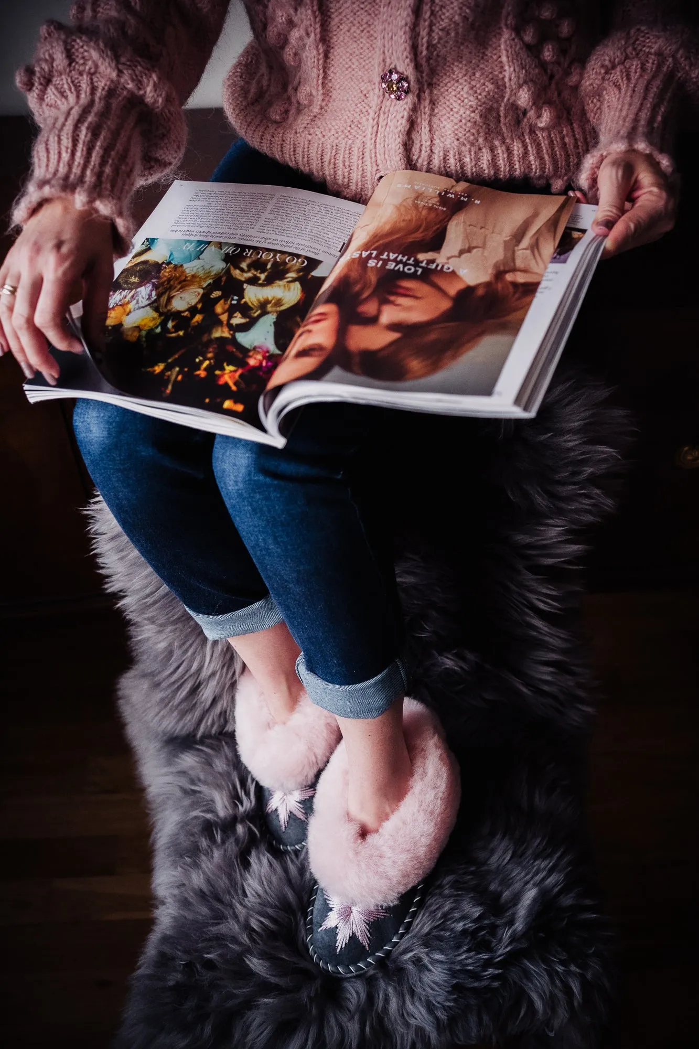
[request] how wide is the pink sheepskin slipper at x=398, y=835, more than 56 mm?
Options: Yes | No
[reply] Yes
[request] How far apart, point to point, are the pink sheepskin slipper at x=398, y=835 and the open magazine at x=335, y=305?
Options: 457 mm | 252 mm | 77 mm | 139 mm
[reply] 457 mm
[request] closer to camera: the pink sheepskin slipper at x=398, y=835 or the open magazine?
Options: the pink sheepskin slipper | the open magazine
[reply] the open magazine
[request] What's the physical length of the open magazine?
Options: 905 mm | 446 mm
[reply] 446 mm
